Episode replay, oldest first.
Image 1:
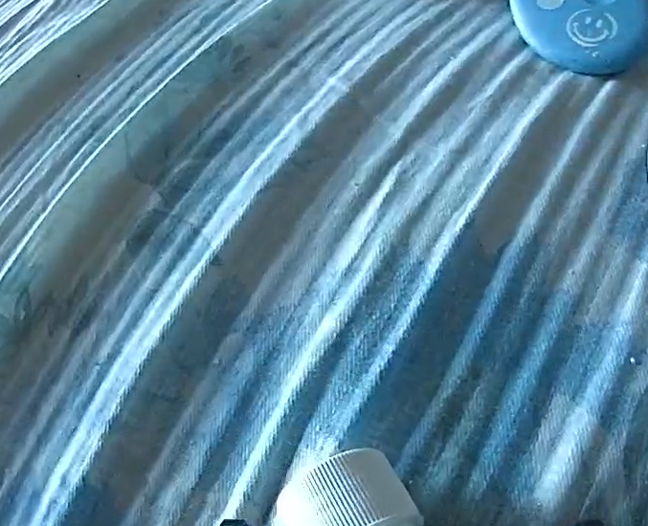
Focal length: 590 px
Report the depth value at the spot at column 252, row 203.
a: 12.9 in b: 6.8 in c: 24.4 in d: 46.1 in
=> b
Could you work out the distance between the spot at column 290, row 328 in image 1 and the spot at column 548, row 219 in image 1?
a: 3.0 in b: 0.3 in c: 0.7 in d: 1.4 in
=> a
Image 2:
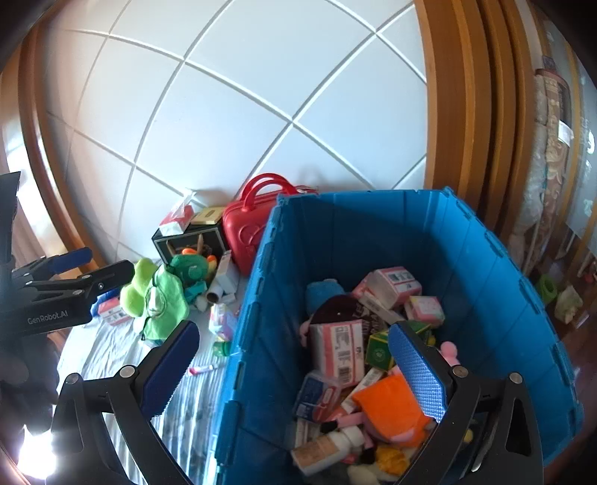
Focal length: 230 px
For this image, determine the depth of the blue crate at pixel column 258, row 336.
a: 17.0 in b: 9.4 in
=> b
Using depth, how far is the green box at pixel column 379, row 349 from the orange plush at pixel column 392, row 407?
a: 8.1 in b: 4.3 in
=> b
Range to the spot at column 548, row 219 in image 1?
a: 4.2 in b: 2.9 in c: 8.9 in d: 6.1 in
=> d
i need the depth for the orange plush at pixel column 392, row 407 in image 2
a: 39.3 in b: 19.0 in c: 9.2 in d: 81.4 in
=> c
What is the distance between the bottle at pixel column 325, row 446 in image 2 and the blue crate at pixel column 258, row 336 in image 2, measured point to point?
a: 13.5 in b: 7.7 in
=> b
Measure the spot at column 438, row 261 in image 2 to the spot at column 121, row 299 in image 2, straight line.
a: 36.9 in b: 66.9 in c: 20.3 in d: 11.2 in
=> a
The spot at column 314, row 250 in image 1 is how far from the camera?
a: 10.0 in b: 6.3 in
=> b
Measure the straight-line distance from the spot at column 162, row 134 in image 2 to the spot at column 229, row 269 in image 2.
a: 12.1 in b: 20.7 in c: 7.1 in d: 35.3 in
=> b
